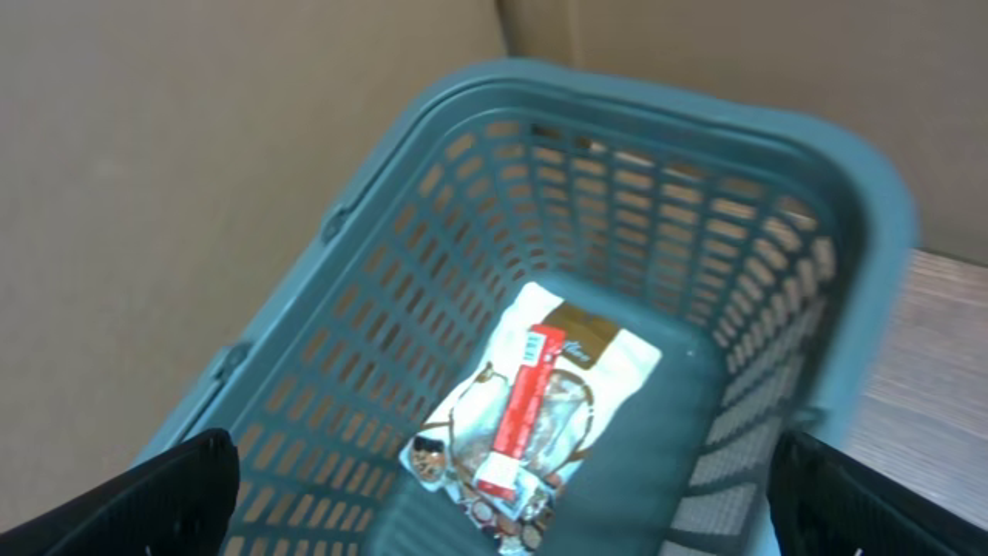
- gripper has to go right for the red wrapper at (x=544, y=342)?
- Yes.
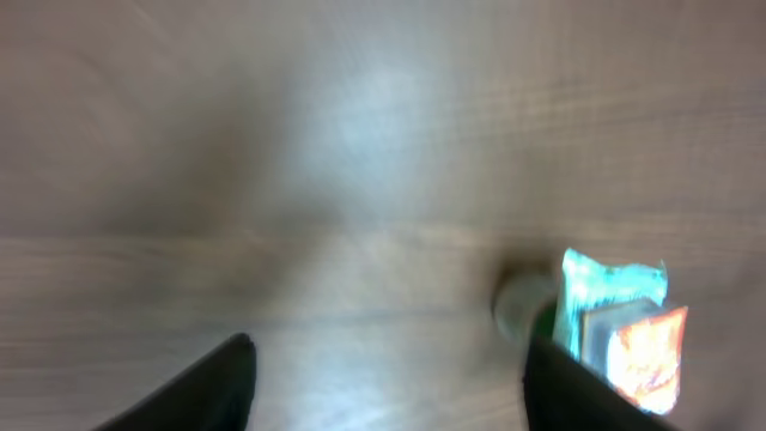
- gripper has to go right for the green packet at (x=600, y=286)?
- Yes.
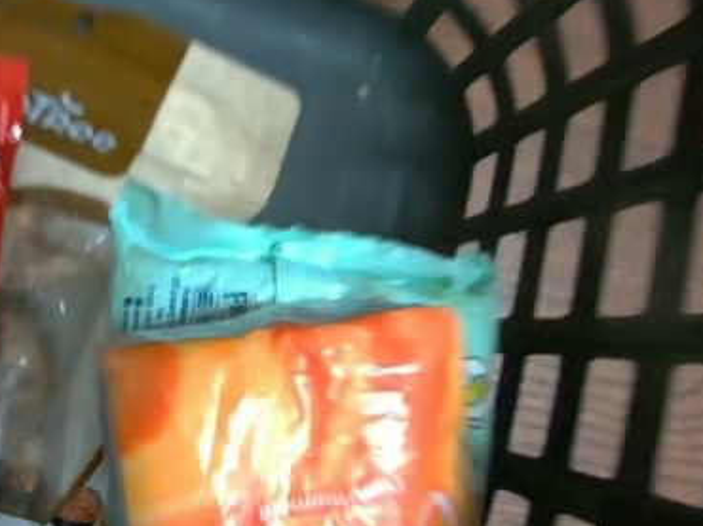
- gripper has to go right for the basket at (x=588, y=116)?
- Yes.
